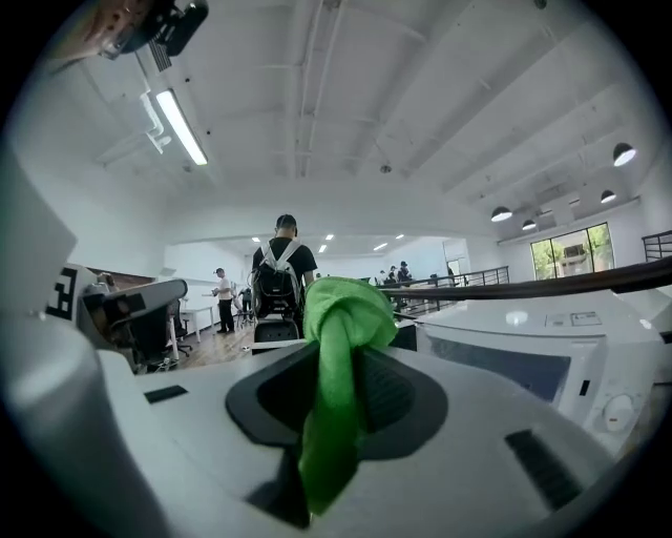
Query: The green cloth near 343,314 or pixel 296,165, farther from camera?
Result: Pixel 296,165
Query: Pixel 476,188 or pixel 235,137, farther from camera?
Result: Pixel 476,188
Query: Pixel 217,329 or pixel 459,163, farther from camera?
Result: Pixel 217,329
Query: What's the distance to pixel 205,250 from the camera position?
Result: 3.49m
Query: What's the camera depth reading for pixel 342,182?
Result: 3.32m
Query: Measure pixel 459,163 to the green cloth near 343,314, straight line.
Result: 4.47m
